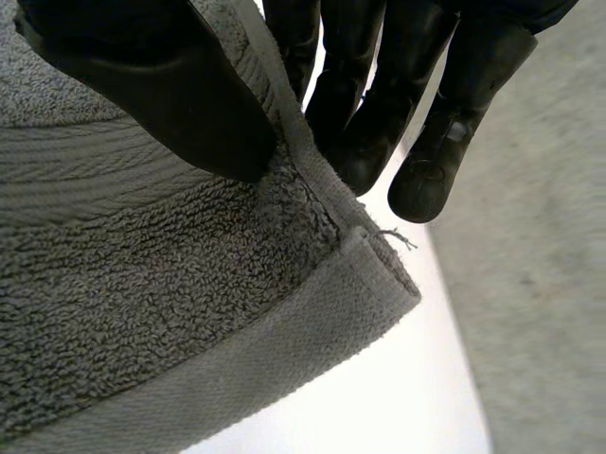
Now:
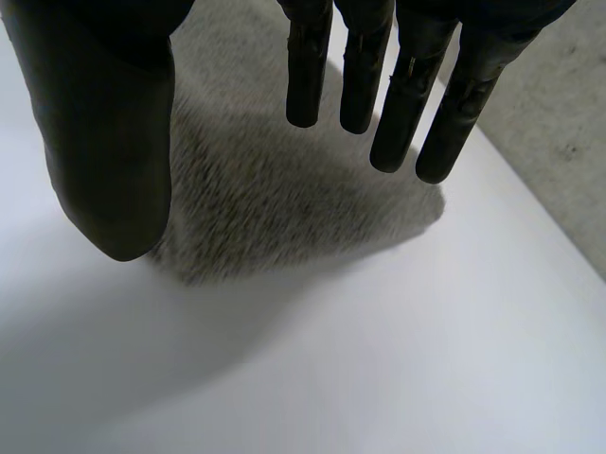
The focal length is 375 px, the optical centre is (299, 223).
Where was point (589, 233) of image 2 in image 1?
[445, 231]
